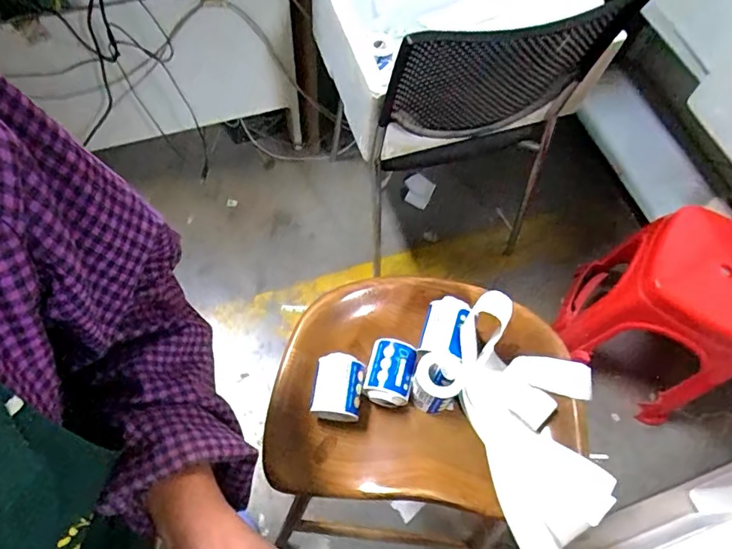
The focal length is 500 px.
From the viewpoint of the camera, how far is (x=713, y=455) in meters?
1.306

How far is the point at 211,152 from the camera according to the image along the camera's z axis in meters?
1.502

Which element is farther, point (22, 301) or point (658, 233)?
point (658, 233)

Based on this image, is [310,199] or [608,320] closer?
[608,320]

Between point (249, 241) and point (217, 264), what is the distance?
11.4cm

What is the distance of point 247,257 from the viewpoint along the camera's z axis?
150.0 centimetres

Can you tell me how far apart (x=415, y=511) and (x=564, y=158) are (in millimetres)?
950

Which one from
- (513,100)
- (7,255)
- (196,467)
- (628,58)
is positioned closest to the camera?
(7,255)

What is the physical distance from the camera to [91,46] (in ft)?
3.798

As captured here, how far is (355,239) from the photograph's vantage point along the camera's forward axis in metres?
1.415

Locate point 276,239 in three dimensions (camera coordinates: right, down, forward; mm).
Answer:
(-266, -104, 1497)

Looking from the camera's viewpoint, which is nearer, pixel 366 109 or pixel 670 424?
pixel 366 109

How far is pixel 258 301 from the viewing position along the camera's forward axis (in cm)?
143.0

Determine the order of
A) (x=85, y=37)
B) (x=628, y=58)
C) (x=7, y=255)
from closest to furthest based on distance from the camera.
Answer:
(x=7, y=255), (x=85, y=37), (x=628, y=58)

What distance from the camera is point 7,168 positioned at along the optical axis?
21.6cm

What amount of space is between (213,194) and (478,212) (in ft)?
2.600

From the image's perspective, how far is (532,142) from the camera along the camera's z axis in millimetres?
1179

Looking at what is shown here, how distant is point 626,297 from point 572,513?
2.385 ft

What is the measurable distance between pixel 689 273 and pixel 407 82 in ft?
2.898

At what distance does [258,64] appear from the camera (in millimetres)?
1332

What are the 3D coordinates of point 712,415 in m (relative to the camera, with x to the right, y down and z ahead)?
(1.023, 0.417, 1.485)

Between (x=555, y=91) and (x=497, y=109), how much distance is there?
154mm

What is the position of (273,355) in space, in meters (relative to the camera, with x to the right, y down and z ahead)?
(-0.246, 0.214, 1.337)
